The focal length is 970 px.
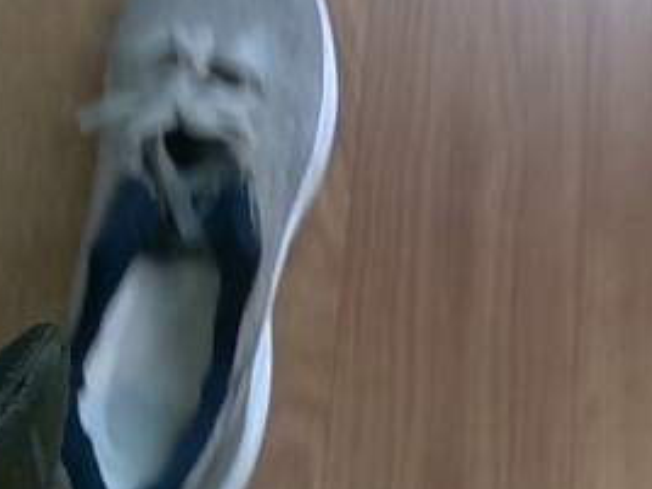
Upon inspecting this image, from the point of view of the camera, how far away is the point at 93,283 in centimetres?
35.8

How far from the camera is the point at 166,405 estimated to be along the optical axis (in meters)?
0.357

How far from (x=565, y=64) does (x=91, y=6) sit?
0.221 metres

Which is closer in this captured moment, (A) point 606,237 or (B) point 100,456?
(B) point 100,456

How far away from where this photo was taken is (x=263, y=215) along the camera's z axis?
14.01 inches

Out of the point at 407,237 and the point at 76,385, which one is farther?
the point at 407,237

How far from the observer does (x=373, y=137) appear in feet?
1.431

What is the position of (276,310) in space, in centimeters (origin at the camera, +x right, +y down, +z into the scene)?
(-2.1, 2.7, 42.3)

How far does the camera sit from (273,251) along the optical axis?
0.360 m

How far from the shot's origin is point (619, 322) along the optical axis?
0.430m

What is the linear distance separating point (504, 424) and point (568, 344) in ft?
0.147

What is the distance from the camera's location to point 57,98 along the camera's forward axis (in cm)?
43.5

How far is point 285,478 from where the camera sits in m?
0.414

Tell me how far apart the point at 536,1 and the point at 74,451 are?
283 mm

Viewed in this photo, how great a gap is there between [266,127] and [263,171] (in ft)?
0.064

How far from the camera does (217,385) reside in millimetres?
335

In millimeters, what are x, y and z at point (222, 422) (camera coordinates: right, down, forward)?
(-35, 60, 341)

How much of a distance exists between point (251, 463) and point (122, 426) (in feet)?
0.237

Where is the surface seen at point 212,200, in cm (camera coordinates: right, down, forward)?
(-4.1, -1.7, 35.9)

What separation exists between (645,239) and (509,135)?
7.8 cm
